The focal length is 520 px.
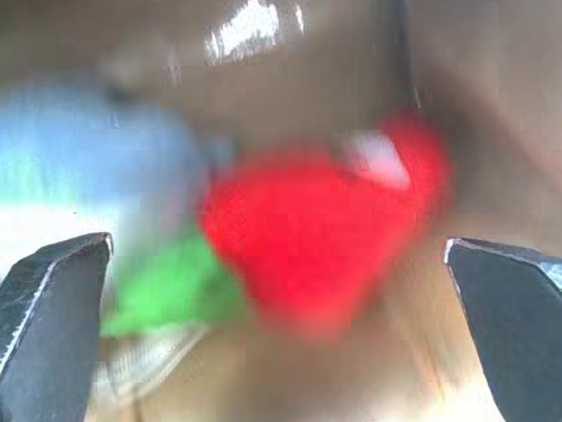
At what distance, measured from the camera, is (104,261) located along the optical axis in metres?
0.101

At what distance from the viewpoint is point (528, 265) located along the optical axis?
0.284 ft

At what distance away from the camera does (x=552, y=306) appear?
8.0cm

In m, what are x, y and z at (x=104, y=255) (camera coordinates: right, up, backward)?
(-0.035, -0.009, -0.101)

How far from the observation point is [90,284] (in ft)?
0.302

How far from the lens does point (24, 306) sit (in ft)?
0.228

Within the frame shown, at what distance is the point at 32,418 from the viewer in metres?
0.066

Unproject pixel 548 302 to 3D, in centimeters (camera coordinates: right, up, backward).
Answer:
(4.0, -1.4, -8.1)

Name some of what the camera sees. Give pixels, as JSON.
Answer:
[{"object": "round grey-blue fuzzy ball", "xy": [49, 180]}]

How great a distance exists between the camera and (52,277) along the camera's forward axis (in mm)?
76

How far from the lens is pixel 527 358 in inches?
3.38
